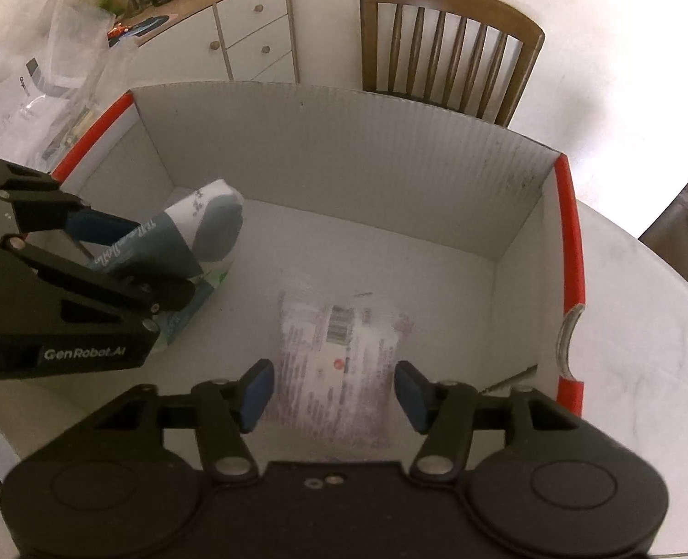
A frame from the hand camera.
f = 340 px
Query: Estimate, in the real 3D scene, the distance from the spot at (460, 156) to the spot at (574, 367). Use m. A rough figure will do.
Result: 0.17 m or so.
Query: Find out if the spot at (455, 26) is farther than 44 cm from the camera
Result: Yes
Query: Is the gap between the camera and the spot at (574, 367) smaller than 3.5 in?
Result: No
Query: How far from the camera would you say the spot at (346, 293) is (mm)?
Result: Close to 222 mm.
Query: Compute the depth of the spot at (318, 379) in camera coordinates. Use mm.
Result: It's 153 mm away.
